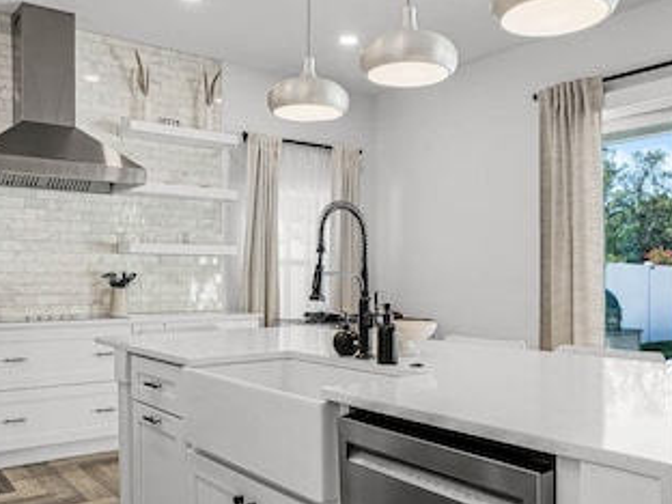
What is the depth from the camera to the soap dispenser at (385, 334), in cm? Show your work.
Edge pixels: (387, 302), (387, 365)
Real size across the line of sight ≈ 20.1 cm
Size in the image = 365 − 302 = 63 px
Focal length ≈ 700 px
Depth = focal length × real size ÷ size in the image = 700 × 20.1 ÷ 63 = 223.3 cm
